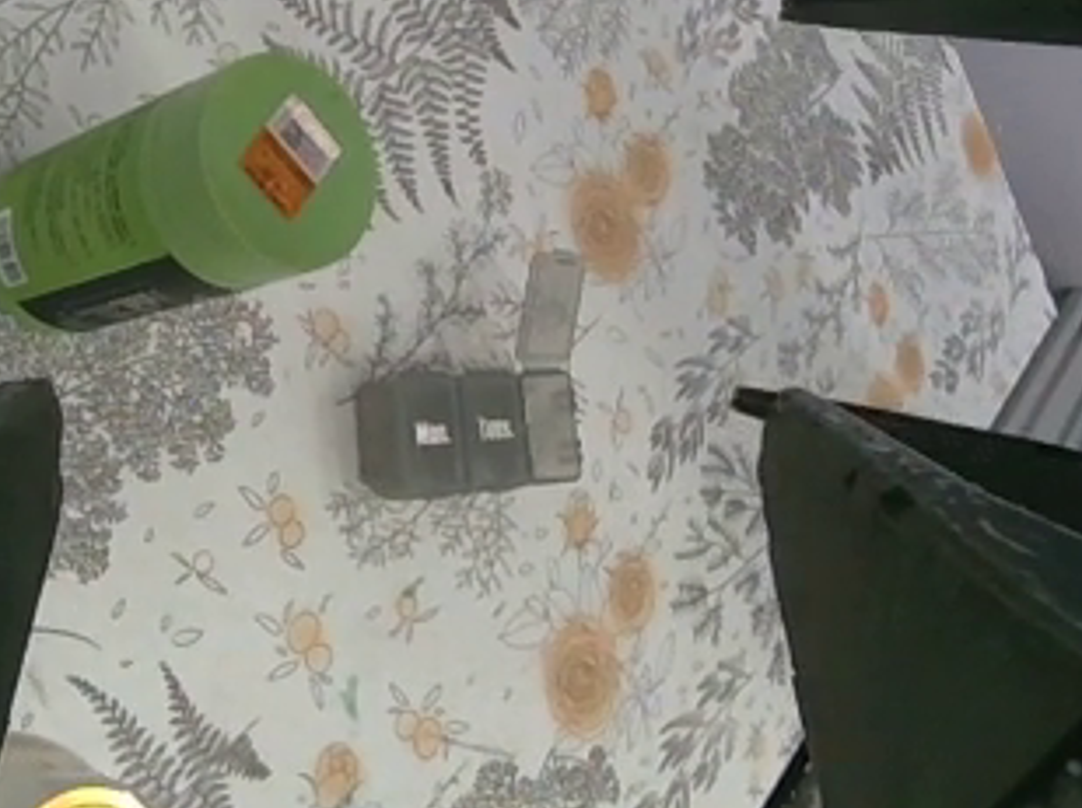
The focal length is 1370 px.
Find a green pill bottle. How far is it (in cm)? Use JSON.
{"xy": [239, 180], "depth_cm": 28.9}
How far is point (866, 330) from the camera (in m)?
0.675
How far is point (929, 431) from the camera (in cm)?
23.1
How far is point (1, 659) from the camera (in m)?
0.130
